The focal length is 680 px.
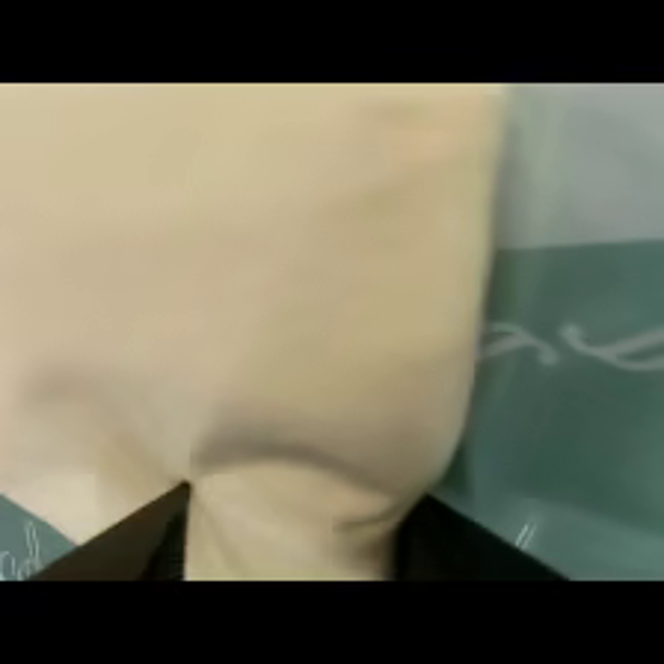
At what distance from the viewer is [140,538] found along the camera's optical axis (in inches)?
6.00

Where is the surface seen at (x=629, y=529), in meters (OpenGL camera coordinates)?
(0.067, -0.031, -0.134)

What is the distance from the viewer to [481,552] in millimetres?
138

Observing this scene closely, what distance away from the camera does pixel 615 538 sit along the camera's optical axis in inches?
5.35

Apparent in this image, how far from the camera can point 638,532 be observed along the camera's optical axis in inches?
5.23

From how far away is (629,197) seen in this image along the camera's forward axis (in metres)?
0.109

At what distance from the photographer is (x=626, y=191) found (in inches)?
4.27

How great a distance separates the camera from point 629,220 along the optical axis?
0.361 feet

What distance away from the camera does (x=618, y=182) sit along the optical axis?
10.9 centimetres

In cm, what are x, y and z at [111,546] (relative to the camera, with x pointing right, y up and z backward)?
(-3.8, -3.8, -14.5)

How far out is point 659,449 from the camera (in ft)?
0.406
